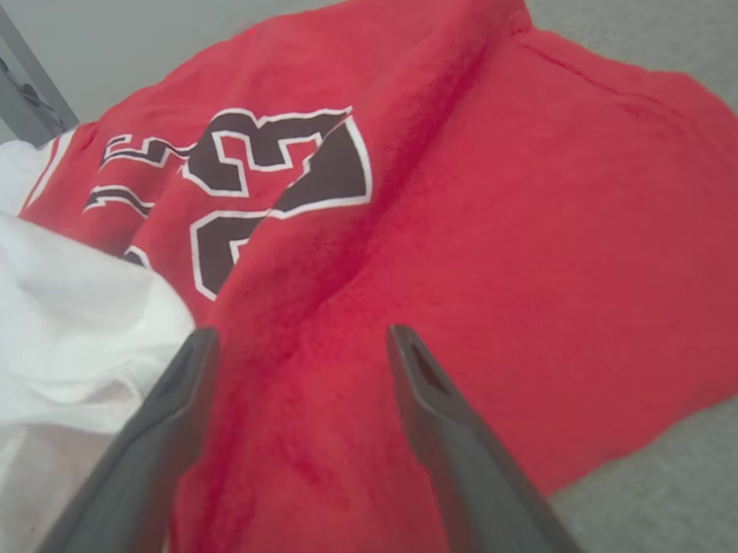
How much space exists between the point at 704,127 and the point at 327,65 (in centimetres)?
15.1

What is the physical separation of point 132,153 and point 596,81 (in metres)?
0.188

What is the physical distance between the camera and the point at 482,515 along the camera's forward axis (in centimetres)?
6.1

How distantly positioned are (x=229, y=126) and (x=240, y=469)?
12.9 centimetres

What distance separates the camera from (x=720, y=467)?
0.348 ft

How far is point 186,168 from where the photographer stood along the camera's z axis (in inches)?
6.01

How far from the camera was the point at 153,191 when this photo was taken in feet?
0.526

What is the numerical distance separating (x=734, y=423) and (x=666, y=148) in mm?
94

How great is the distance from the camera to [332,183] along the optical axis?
12.9 cm

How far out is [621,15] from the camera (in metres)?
0.224

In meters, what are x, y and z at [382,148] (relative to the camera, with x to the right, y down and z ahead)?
(0.004, -0.040, 0.138)

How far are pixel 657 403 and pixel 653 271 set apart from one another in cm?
4.0

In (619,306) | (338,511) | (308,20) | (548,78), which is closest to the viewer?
(338,511)

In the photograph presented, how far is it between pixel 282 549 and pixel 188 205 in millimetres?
113

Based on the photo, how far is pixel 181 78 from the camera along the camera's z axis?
0.229m

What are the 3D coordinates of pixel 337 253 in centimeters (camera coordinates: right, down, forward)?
(-1.0, -0.7, 13.1)

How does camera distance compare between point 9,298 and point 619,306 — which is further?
point 619,306

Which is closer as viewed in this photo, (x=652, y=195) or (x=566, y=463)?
(x=566, y=463)

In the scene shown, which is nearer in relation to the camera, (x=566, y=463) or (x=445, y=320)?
(x=566, y=463)

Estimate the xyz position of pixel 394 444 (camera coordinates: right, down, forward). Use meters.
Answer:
(0.006, 0.042, 0.105)

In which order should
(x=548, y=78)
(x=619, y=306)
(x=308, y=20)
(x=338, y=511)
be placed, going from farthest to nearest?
(x=308, y=20) > (x=548, y=78) > (x=619, y=306) > (x=338, y=511)

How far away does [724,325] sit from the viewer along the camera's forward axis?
0.121 m

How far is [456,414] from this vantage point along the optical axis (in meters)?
0.076
